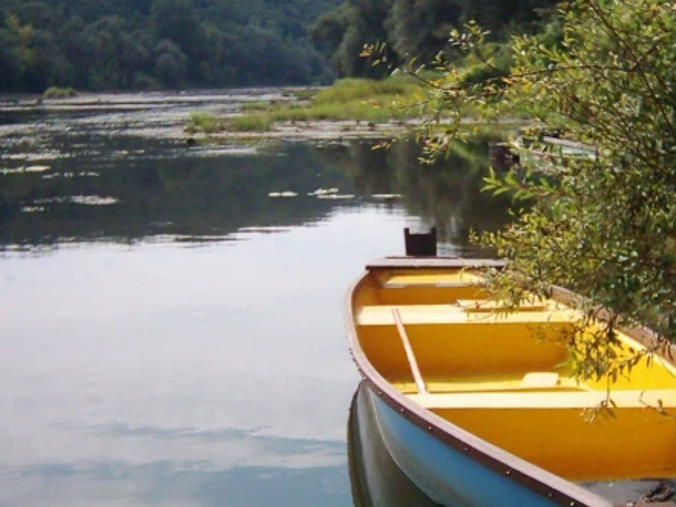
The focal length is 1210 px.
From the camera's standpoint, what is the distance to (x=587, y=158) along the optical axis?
4718 millimetres

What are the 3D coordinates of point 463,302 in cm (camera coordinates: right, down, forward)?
(82, 32, 784)

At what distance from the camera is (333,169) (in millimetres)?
24835

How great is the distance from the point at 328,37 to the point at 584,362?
226ft

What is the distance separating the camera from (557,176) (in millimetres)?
5080

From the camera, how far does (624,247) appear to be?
4503 mm

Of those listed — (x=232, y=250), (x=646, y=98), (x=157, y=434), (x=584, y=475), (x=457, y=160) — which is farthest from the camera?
(x=457, y=160)

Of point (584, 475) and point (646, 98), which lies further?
point (584, 475)

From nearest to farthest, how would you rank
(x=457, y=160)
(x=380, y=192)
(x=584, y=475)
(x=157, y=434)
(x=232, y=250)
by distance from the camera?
1. (x=584, y=475)
2. (x=157, y=434)
3. (x=232, y=250)
4. (x=380, y=192)
5. (x=457, y=160)

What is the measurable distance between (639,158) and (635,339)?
216cm

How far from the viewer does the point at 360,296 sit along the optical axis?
853 centimetres

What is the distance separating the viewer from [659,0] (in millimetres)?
4358

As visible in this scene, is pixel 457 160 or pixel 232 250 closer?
pixel 232 250

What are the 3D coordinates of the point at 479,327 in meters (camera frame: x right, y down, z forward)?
(0.86, 0.45, 7.32)

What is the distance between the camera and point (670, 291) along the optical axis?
4.43m

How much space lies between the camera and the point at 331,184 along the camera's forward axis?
863 inches

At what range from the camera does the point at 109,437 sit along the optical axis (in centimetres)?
746

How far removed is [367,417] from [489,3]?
36.4 metres

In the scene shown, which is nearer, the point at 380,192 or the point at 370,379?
the point at 370,379

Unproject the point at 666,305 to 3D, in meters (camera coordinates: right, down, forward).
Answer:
(1.23, 0.20, 4.50)

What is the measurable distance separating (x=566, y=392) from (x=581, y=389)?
19 cm

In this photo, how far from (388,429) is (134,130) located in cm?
3300

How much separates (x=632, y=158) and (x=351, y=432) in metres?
3.55
